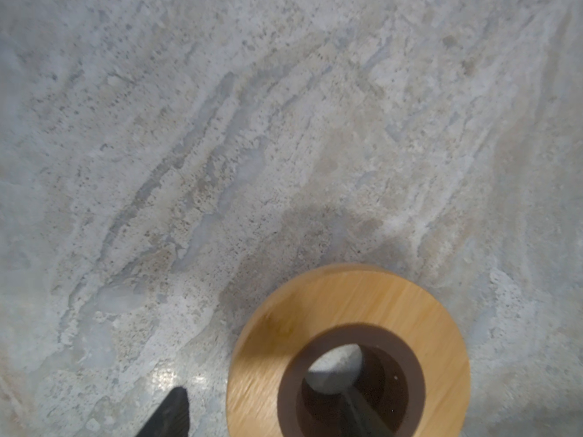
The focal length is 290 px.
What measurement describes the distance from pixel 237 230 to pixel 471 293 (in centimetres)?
11.8

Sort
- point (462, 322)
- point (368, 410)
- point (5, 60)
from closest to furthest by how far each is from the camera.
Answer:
point (368, 410)
point (5, 60)
point (462, 322)

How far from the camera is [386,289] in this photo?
0.380 feet

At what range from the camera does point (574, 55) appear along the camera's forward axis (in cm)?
14.9

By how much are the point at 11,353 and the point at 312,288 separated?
0.136 m

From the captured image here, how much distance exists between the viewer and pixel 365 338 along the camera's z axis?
0.383ft

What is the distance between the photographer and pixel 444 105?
14.1 cm

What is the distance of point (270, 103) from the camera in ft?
0.420

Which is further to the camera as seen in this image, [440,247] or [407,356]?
[440,247]

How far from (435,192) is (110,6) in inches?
6.16

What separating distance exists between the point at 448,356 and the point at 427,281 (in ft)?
0.111

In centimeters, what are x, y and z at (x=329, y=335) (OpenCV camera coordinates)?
(1.4, 4.3, 11.4)

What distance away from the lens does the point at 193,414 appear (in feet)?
0.439

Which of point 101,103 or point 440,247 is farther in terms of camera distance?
point 440,247

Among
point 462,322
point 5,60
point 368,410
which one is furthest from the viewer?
point 462,322

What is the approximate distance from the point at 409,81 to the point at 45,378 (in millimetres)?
205

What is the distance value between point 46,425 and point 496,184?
0.235 meters

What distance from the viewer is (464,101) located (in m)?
0.142

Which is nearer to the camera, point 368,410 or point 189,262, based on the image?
point 368,410

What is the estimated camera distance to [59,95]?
0.114m

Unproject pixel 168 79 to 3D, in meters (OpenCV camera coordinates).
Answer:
(-0.051, -0.053, 0.121)

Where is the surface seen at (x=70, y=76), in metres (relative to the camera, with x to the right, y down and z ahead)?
(-0.090, -0.053, 0.114)

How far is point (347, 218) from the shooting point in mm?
138
